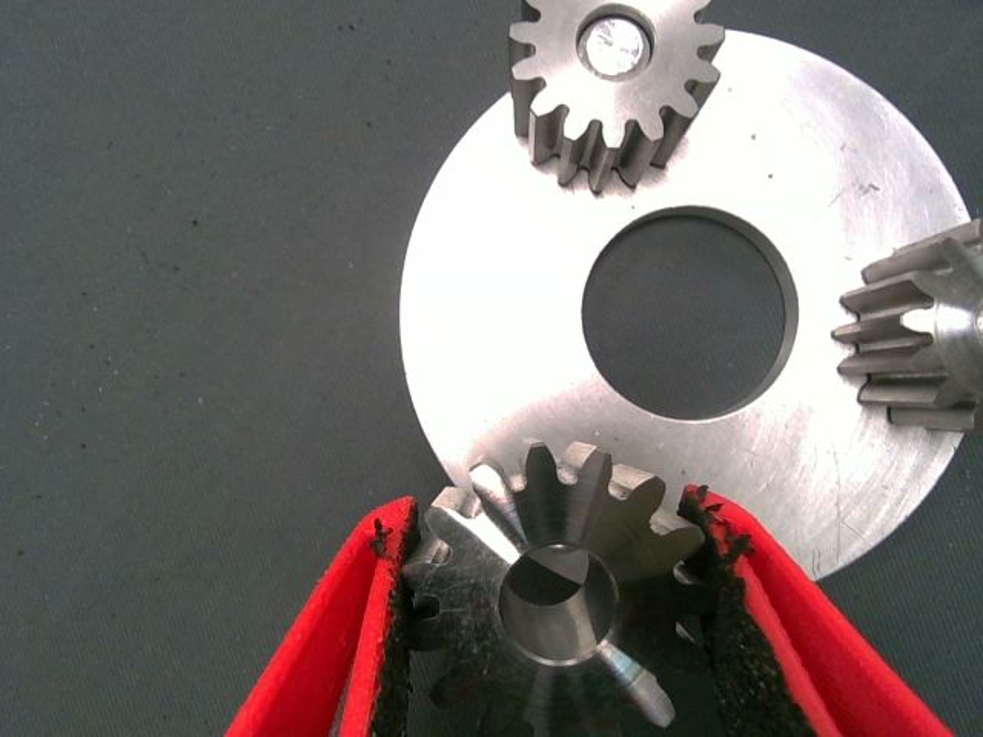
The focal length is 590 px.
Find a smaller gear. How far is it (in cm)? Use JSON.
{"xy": [916, 333], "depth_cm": 11.7}
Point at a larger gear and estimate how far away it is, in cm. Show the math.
Pixel: (612, 80)
Edges: (513, 95), (705, 95)
Apparent size = 705 - 513 = 192 px
Actual size: about 3.9 cm
Distance = focal length * actual size / apparent size = 590 * 3.9 / 192 = 12.0 cm
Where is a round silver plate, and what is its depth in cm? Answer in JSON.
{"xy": [796, 154], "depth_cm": 14.1}
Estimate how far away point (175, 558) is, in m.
0.147
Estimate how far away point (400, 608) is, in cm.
7.5
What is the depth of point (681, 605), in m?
0.079
